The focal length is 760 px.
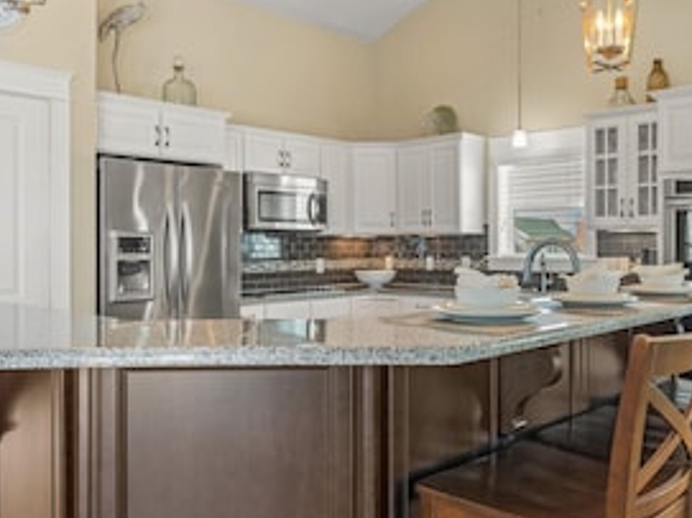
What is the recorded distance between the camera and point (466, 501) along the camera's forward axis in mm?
1588

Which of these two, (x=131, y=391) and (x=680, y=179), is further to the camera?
(x=680, y=179)

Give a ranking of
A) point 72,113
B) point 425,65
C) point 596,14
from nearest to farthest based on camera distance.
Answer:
point 596,14, point 72,113, point 425,65

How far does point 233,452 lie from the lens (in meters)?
1.65

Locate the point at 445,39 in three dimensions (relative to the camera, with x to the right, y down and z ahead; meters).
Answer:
(0.87, -1.88, 6.48)

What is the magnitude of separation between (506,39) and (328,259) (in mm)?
2361

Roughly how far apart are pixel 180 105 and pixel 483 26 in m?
2.68

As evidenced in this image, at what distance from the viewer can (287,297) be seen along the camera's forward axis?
6.00 m

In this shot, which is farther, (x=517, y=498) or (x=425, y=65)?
(x=425, y=65)

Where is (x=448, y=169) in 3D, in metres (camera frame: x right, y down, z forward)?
(0.83, -0.71, 6.02)

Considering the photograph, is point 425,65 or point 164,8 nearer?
point 164,8

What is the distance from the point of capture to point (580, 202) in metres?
5.49

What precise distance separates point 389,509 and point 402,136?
5475 mm

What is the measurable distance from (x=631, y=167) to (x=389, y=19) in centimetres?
288

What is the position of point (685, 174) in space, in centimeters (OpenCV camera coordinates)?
(202, -50, 438)

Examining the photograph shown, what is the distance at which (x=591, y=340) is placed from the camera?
2.44 metres

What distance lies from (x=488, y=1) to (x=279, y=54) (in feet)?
5.80

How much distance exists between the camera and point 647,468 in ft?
4.83

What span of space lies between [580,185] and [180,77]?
297cm

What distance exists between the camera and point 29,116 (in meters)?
3.88

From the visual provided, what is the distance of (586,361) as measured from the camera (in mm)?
2435

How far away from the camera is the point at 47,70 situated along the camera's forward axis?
12.8 feet

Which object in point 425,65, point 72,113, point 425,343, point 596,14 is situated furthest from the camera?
point 425,65
